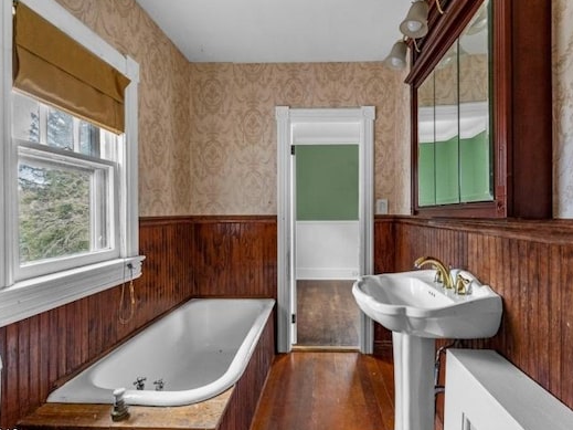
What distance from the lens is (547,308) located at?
0.92 m

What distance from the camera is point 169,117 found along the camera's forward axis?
2.57 meters

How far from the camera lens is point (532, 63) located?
975 millimetres

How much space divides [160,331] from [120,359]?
0.43 m

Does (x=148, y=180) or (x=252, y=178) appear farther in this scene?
(x=252, y=178)

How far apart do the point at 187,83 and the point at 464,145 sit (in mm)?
2283

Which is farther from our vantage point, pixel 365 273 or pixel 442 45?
pixel 365 273

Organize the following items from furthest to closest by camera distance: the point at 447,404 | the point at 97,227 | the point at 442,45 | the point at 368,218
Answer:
the point at 368,218
the point at 97,227
the point at 442,45
the point at 447,404

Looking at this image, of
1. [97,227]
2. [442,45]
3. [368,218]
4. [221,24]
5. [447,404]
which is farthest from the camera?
[368,218]

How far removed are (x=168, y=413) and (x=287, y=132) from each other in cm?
211

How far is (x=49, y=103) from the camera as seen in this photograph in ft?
4.72

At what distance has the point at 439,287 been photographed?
1468 mm

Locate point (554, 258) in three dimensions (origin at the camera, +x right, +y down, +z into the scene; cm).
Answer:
(74, 12, 88)

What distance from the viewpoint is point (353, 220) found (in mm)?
5390

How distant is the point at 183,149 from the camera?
9.24 ft

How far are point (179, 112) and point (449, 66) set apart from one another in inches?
79.2

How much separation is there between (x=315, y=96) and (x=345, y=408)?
2.28 metres

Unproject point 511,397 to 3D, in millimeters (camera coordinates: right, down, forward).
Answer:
(621, 501, 896)

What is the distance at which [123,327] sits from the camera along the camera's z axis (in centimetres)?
200

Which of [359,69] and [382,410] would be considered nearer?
[382,410]

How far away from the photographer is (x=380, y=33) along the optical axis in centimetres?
231

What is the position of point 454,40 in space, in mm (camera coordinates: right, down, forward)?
(755, -783, 1453)

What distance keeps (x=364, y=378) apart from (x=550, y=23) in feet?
7.47
